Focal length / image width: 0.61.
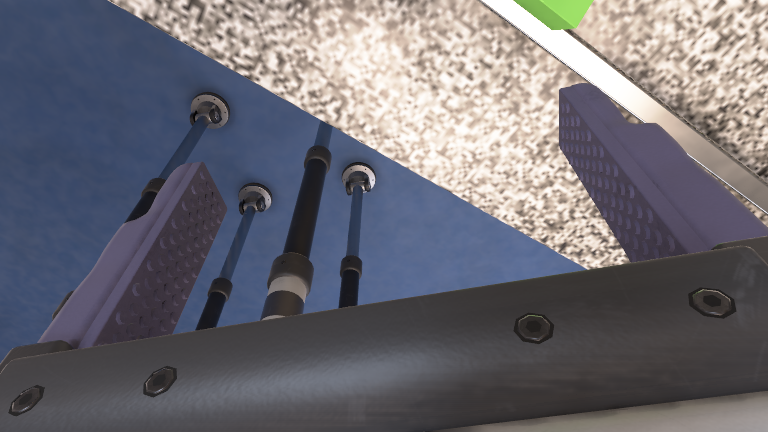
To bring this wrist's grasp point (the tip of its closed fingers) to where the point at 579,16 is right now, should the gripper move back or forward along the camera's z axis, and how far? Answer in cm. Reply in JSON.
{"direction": "forward", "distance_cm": 5.5}

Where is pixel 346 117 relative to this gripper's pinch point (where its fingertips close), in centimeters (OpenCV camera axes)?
(-2.0, -3.6, 12.1)

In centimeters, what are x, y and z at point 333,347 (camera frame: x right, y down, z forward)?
(-0.7, 1.8, 6.3)

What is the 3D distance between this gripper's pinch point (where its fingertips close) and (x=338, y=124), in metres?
0.13

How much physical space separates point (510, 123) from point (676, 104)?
0.09m

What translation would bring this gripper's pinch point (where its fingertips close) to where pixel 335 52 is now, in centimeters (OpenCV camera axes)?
(-2.4, -6.6, 9.9)

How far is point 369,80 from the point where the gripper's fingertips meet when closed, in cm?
12.1

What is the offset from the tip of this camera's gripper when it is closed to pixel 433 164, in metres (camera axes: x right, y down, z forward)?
(0.032, -0.012, 0.140)

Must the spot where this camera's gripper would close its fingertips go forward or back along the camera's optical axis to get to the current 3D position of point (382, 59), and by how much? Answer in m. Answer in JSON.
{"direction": "forward", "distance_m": 0.101}

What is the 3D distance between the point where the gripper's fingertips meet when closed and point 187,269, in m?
0.07

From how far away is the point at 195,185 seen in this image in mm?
143

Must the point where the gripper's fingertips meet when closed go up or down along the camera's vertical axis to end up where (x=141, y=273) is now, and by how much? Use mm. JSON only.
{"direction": "down", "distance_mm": 34}

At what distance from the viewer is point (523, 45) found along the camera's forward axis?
0.816 feet

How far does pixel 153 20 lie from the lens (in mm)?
241

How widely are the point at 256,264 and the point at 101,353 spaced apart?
60.64 inches

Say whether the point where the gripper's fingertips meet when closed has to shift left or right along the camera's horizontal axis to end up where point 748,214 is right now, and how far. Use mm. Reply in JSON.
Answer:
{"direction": "right", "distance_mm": 65}

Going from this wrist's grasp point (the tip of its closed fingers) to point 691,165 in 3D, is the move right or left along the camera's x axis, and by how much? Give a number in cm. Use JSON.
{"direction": "right", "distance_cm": 6.4}

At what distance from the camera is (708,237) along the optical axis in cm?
8.0

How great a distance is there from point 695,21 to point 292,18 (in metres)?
0.20

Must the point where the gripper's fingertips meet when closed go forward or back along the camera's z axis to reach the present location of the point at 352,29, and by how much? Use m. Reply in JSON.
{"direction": "forward", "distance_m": 0.092}
